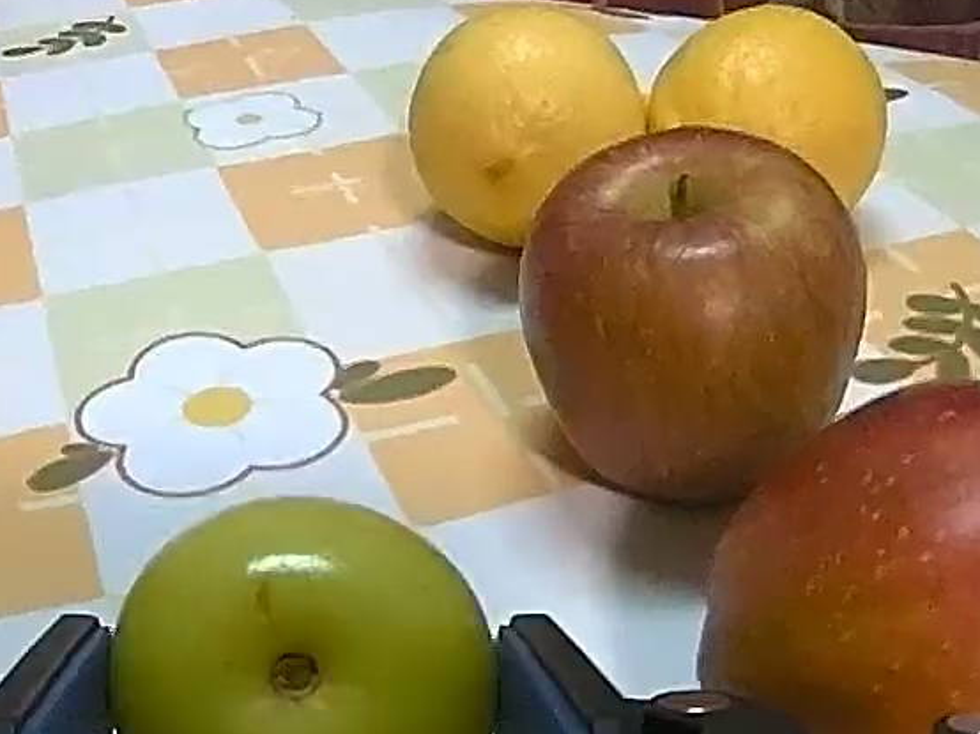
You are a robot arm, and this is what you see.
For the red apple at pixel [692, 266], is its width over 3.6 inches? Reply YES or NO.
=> NO
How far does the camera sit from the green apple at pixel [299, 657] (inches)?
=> roughly 5.1 inches
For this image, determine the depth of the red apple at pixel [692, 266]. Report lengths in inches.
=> roughly 8.0 inches
